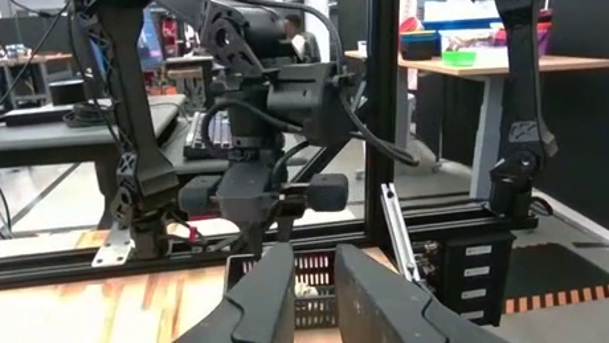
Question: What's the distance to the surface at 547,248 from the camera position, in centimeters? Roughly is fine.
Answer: 242 centimeters or so.

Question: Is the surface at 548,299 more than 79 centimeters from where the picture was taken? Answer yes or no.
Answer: yes

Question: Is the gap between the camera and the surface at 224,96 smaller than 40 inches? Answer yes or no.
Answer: yes

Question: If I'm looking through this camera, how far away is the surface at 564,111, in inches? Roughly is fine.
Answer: Estimated at 104 inches.

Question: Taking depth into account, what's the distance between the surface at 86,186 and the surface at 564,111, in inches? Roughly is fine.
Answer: Approximately 140 inches.

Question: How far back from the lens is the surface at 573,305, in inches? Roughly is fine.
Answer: I'd say 76 inches.

